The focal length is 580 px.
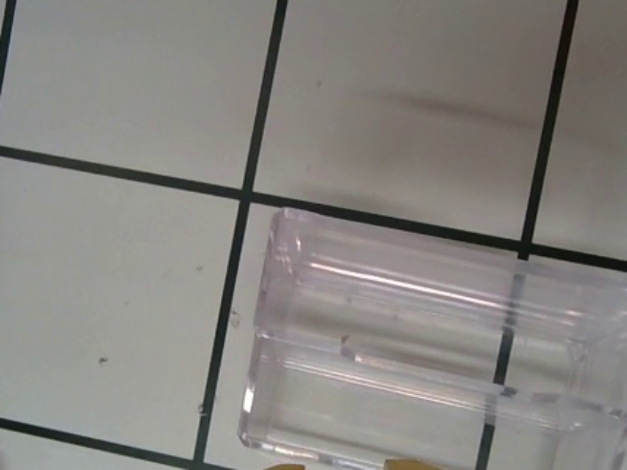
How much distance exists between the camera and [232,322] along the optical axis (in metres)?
0.21

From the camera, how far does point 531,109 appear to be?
201 mm

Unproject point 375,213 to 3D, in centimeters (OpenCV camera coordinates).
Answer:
(2.2, -0.7, 20.4)

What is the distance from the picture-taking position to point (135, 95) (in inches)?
8.47

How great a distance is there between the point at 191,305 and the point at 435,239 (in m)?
0.09

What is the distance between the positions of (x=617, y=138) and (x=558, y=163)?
0.02 m

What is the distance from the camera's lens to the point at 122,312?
0.21 metres

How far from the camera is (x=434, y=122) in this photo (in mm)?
204

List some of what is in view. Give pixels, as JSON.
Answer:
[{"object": "clear plastic tray", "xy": [450, 377]}]

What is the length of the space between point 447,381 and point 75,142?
0.16m

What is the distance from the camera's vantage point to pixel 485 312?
0.651 feet

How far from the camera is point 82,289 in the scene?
214 millimetres

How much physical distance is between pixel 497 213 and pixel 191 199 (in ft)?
0.36

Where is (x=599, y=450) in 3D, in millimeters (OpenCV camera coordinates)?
(100, 75, 192)

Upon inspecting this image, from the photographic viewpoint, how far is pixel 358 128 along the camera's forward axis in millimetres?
207
